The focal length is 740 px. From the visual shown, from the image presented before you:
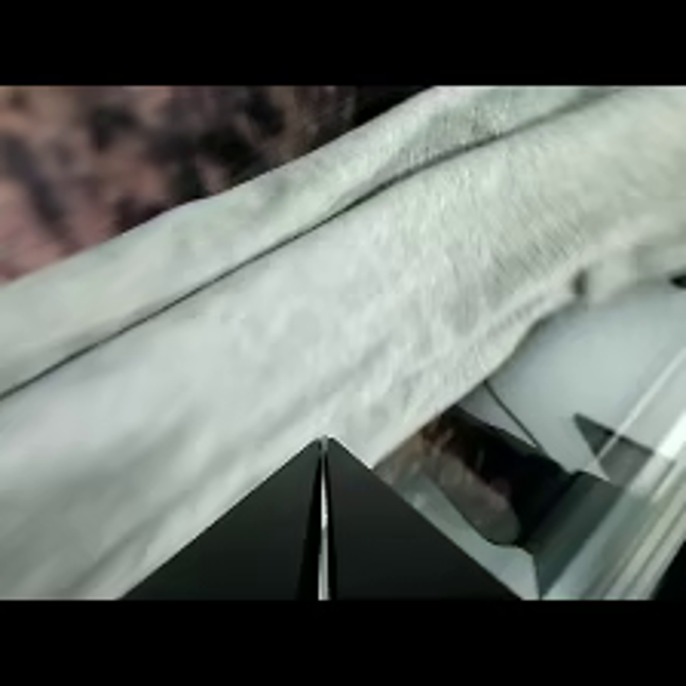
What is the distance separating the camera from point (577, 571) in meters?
0.50

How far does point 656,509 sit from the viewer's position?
0.58m

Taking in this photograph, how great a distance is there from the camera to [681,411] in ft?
1.81

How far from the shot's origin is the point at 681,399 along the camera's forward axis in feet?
1.78

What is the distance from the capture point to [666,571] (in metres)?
0.57
